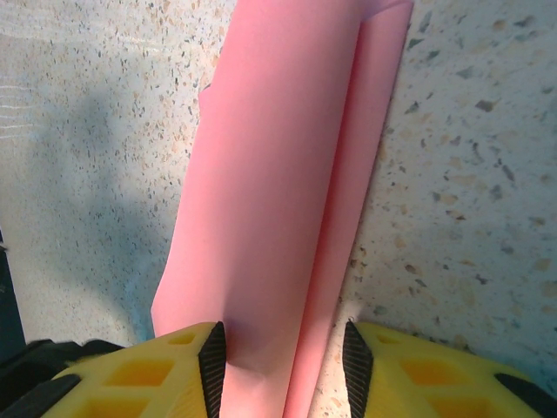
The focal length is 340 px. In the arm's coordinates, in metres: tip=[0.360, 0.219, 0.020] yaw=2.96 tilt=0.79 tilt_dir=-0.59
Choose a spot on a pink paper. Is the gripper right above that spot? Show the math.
Pink paper: at (259, 185)
Going straight down, the gripper lands at: (299, 330)
Gap right in the picture: about -0.012 m
Gap up in the picture: about 0.042 m
Picture right, in the arm's axes = (cos(yaw), sin(yaw)) = (cos(2.96), sin(2.96)) = (-0.984, 0.181)
Picture up, in the arm's axes = (-sin(yaw), cos(yaw)) = (-0.181, -0.984)
Move = gap right * picture right + gap up * picture up = -0.012 * (-0.984, 0.181) + 0.042 * (-0.181, -0.984) = (0.004, -0.044) m
New position = tip + move = (0.360, 0.219) + (0.004, -0.044) = (0.364, 0.175) m
Length of the move = sqrt(0.004^2 + (-0.044)^2) = 0.044 m
Lined up (within 0.02 m)? 0.044 >= 0.02, so no
